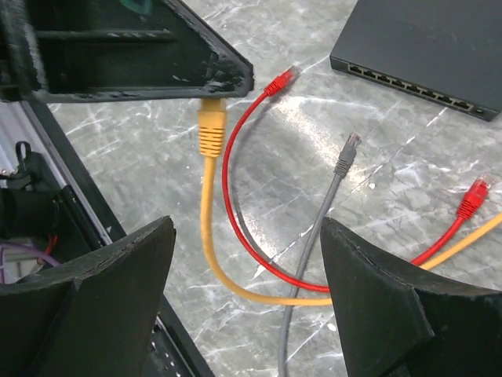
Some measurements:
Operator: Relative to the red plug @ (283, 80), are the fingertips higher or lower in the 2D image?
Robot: Lower.
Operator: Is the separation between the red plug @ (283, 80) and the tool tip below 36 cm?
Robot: Yes.
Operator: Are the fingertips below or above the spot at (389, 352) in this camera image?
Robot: Above.
